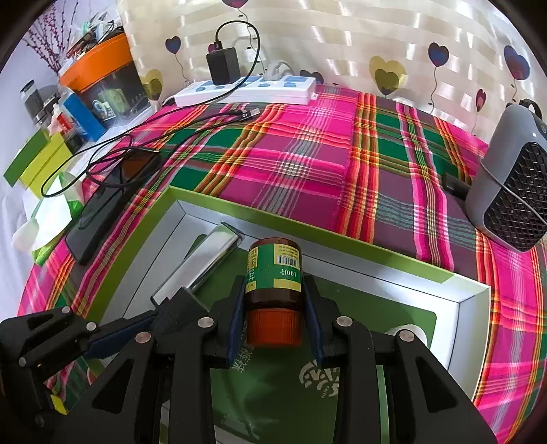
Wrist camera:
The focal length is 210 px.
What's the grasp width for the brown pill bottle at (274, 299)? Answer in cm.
~2.7 cm
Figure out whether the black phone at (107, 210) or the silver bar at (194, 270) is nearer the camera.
The silver bar
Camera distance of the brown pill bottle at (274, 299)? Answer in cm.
~9.4 cm
